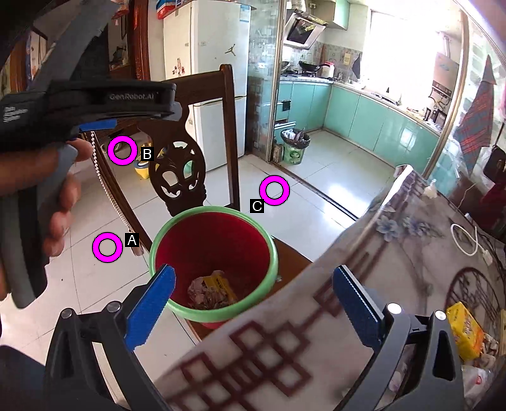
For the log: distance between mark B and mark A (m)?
1.60 meters
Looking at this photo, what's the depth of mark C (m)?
1.53 meters
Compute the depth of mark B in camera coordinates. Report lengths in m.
2.03 meters
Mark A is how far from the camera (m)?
1.07 meters
